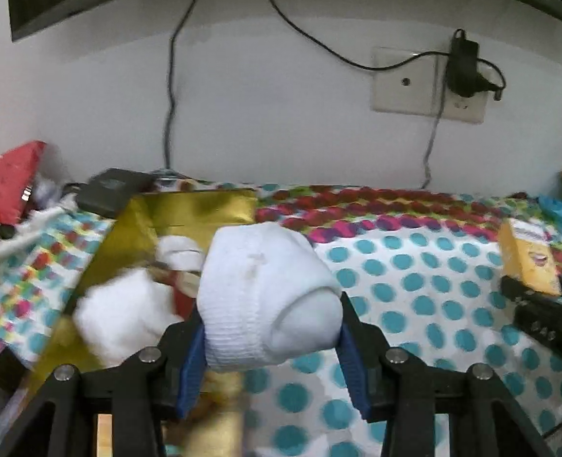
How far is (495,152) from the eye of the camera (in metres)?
0.367

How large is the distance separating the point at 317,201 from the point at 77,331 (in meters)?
0.328

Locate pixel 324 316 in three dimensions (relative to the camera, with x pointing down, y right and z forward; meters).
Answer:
(0.028, 0.014, 0.093)

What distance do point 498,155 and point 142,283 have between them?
49.7cm

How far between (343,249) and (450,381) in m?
0.261

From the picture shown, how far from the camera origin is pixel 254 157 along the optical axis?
0.434 metres

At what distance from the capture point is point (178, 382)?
6.8 centimetres

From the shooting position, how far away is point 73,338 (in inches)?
7.84

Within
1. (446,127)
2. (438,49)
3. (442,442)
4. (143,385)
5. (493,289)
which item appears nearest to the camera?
(143,385)

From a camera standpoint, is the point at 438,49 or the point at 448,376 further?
the point at 438,49

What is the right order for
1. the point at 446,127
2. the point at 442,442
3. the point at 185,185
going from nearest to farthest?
1. the point at 442,442
2. the point at 446,127
3. the point at 185,185

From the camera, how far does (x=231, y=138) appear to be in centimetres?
42.0

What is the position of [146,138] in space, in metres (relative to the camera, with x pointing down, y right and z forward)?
(-0.145, -0.219, 0.434)

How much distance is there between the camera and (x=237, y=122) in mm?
404

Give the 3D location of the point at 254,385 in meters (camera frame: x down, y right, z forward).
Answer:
(0.121, -0.020, 0.206)

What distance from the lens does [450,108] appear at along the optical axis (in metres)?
0.341

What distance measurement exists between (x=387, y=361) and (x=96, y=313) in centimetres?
16.9

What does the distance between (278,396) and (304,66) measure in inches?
14.40

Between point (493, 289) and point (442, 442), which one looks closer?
point (442, 442)

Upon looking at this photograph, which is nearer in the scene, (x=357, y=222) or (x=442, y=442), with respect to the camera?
(x=442, y=442)

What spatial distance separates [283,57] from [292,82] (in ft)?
0.117

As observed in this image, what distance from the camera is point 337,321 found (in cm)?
9.6

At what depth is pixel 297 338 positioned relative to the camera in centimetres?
9.0
